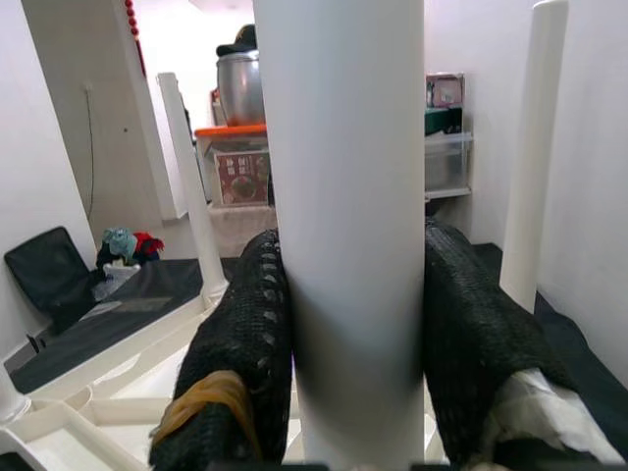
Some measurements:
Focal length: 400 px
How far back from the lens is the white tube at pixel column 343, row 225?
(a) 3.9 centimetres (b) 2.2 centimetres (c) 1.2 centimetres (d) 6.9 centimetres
(d)
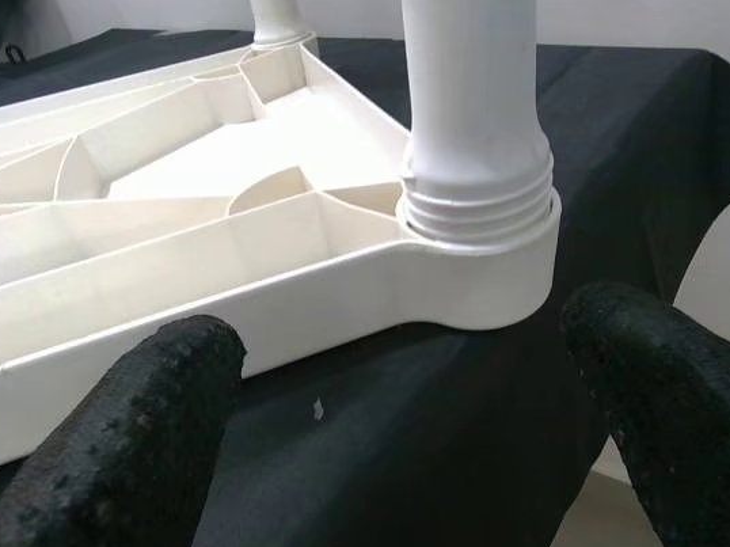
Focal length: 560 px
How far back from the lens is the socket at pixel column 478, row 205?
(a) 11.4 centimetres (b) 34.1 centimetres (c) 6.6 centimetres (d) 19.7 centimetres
(d)
